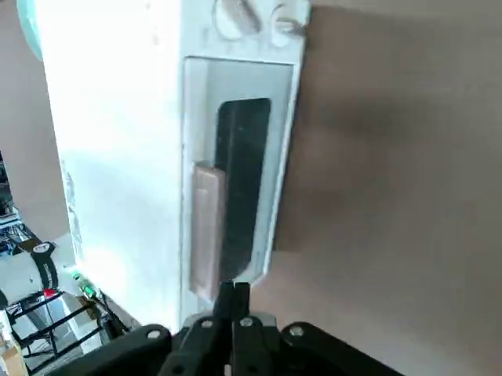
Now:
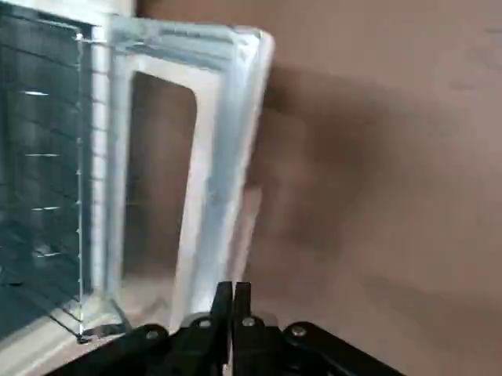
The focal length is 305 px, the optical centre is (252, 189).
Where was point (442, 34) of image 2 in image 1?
out of view
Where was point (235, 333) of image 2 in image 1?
on the gripper
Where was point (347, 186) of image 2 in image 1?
[490, 178]
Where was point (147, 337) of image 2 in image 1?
on the gripper
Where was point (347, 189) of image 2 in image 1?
[489, 181]
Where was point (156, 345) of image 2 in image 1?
on the gripper
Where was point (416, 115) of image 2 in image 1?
out of view
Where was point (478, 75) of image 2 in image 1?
out of view
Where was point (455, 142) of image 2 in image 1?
out of view
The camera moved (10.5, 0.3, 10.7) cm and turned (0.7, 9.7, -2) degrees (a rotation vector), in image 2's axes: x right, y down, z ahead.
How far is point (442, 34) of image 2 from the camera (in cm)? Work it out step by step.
Match in image 1: out of view, so can't triangulate
Depth by eye ≈ 15.8 cm
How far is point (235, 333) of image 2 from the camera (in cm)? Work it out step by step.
Match in image 1: it moves with the camera, so can't triangulate
Depth by eye ≈ 10.4 cm
